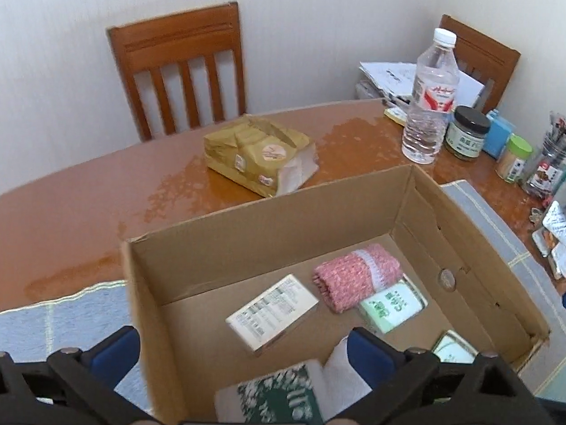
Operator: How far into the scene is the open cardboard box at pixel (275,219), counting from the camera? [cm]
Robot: 27.4 centimetres.
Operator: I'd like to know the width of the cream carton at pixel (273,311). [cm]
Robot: 3.8 centimetres.
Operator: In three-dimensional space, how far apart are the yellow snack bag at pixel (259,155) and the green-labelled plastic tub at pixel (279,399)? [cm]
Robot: 26.4 centimetres.
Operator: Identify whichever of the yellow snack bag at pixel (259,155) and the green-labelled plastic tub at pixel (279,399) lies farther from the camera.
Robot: The yellow snack bag.
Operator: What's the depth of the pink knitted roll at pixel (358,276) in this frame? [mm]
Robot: 279 millimetres.
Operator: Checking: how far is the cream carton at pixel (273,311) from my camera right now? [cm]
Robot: 28.1 centimetres.
